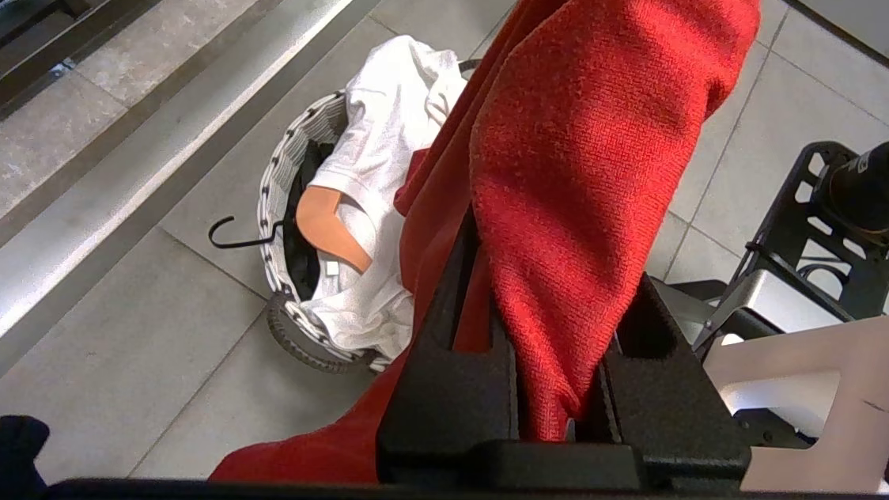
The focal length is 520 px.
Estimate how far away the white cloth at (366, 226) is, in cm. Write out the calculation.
Actual size ~ 40.7 cm
Opposite edges: (341, 347), (407, 36)
Size in pixels = sqrt((407 - 341)**2 + (347 - 36)**2) = 318 px
Depth = focal length * actual size / size in pixels = 520 * 40.7 / 318 = 66.6 cm
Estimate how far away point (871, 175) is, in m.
0.566
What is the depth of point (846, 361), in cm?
34.9
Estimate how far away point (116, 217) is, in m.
0.791
